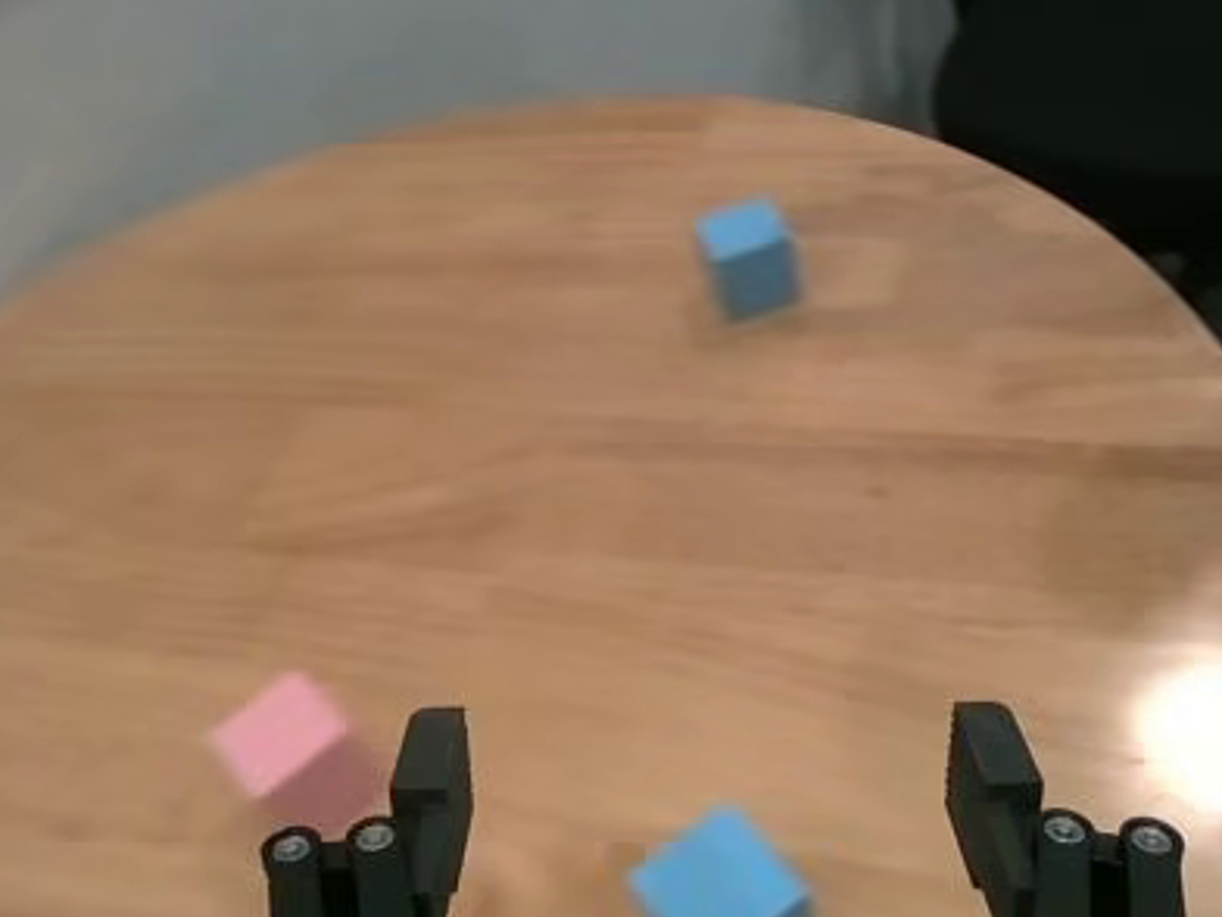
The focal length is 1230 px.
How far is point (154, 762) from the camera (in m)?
0.367
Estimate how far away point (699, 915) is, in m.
0.266
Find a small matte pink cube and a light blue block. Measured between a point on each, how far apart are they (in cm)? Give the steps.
Small matte pink cube: pixel (288, 750), depth ≈ 32.3 cm
Light blue block: pixel (718, 893), depth ≈ 26.9 cm
Gap in the image plane ≈ 11.1 cm
Depth gap = 32.3 - 26.9 = 5.4 cm
Total distance = √(gap in the image plane² + depth gap²) = √(11.1² + 5.4²) = 12.3 cm
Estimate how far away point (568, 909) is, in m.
0.306
